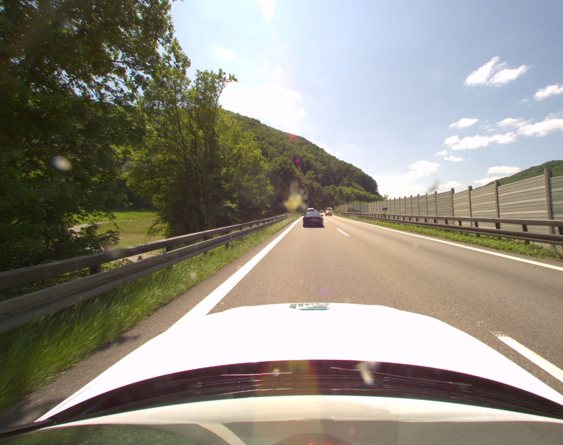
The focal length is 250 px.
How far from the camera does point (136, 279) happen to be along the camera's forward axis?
4.58 meters

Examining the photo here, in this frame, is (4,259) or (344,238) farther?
(344,238)

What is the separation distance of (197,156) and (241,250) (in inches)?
512

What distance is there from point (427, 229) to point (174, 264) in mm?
15009

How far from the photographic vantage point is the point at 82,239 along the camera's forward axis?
6049 mm

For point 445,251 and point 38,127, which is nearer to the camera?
point 38,127

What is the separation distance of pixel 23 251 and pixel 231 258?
4573 millimetres

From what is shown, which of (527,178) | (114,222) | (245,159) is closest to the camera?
(114,222)

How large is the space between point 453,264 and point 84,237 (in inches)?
343

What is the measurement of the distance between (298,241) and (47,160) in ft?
30.8

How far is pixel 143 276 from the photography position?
4.71 meters

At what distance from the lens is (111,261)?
4.39 m

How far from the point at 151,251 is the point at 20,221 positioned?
6.16 ft

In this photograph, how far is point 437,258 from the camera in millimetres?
7398

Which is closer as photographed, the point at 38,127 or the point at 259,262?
the point at 38,127

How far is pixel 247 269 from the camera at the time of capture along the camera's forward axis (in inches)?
267

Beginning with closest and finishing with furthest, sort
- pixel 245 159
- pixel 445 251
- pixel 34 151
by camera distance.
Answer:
pixel 34 151 → pixel 445 251 → pixel 245 159

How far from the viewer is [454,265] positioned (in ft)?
20.8

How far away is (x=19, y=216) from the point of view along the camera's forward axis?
14.0 feet

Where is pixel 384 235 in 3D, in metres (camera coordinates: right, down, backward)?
(6.24, 0.78, -14.37)

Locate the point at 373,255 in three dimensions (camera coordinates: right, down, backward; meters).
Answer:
(3.09, 1.10, -8.08)

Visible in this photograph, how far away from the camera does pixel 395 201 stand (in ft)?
114

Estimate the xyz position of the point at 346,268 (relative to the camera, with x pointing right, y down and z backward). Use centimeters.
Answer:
(172, 117, -636)
